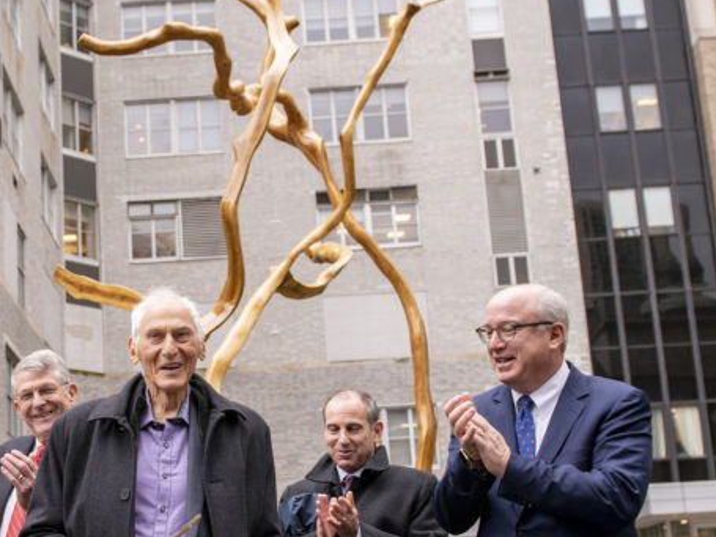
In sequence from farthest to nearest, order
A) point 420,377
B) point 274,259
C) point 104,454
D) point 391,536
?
point 274,259, point 420,377, point 391,536, point 104,454

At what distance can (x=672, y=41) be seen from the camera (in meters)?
43.2

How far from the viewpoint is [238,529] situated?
4639mm

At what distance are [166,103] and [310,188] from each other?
556 centimetres

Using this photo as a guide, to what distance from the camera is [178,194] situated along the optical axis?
132 feet

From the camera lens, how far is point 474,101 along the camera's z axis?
4066cm

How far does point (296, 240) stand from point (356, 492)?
1289 inches

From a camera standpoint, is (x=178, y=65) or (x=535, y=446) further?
(x=178, y=65)

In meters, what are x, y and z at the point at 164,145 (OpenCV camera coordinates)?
(-6.13, -3.89, 40.88)

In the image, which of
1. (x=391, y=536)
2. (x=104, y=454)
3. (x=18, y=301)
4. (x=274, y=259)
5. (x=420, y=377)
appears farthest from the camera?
(x=274, y=259)

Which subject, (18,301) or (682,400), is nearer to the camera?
(18,301)

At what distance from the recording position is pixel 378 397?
3738cm

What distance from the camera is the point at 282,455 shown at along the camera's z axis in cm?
3804

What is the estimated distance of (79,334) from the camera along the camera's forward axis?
123 feet

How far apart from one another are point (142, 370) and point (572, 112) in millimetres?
38196

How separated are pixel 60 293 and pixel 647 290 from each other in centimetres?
1814

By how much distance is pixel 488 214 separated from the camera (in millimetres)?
39627

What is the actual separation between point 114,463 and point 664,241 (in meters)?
38.1

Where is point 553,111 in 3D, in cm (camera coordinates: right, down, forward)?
(619, -499, 4104)

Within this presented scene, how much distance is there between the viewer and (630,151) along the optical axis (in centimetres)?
4192

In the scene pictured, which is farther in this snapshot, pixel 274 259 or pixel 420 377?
pixel 274 259

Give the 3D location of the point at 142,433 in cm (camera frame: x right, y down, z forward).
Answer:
(-81, 62, 483)

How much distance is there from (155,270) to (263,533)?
35.2 m
